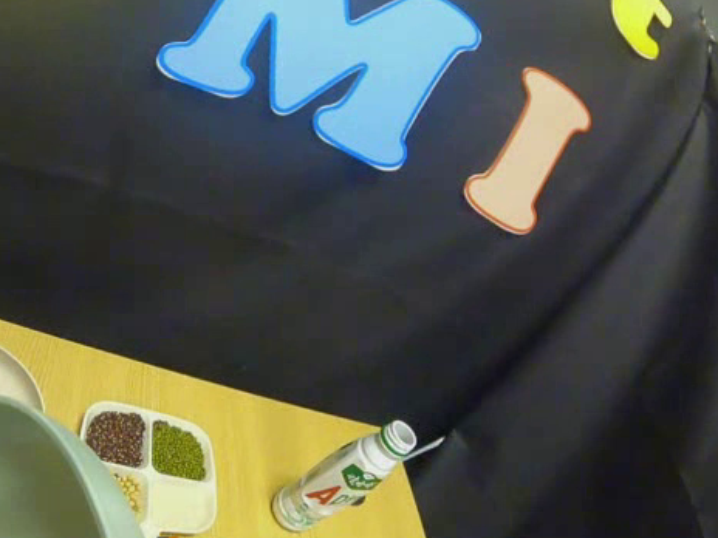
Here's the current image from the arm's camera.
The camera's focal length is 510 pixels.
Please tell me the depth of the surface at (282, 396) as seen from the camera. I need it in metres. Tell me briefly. Looks like 0.866 m.
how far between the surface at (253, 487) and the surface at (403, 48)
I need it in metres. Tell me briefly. About 0.643 m apart.
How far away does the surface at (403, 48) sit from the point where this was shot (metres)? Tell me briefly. Around 0.594 m.
